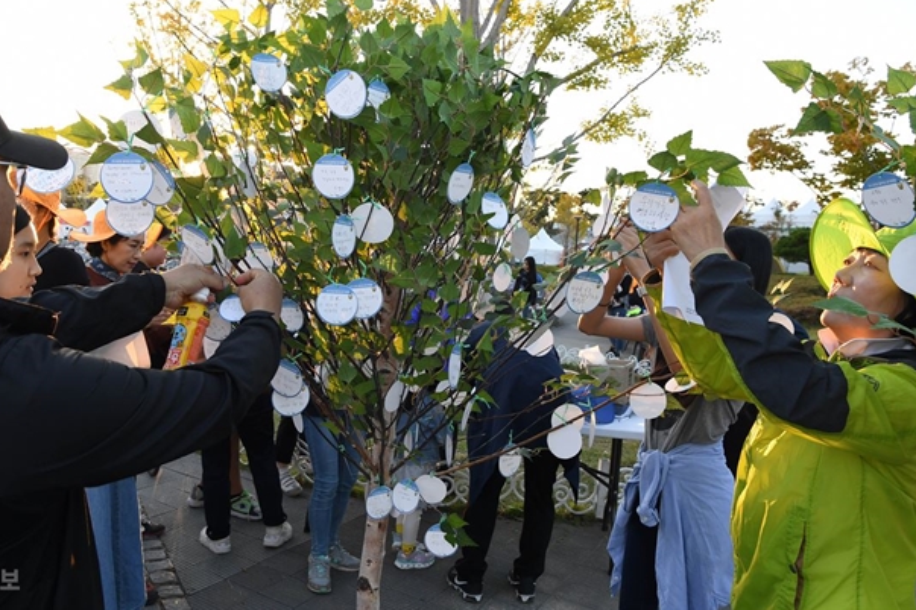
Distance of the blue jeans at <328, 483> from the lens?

about 4.596m

